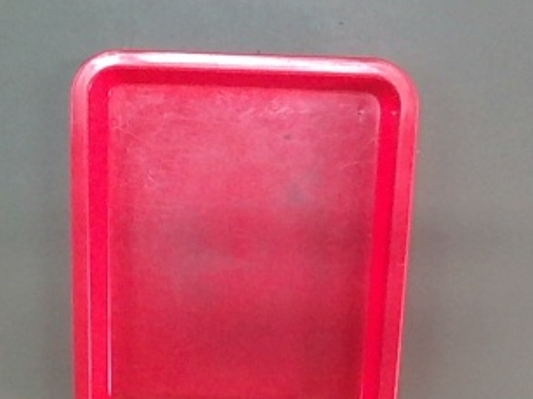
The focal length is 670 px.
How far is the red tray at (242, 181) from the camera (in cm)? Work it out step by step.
True span ≈ 26.5 cm
Edges: (74, 254), (405, 263)
Apparent span = √((405 - 74)² + (263 - 254)²) = 331 px
Depth = focal length · true span / apparent span = 670 · 26.5 / 331 = 53.6 cm
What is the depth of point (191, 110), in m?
0.541
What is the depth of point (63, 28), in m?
0.535
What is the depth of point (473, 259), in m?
0.561
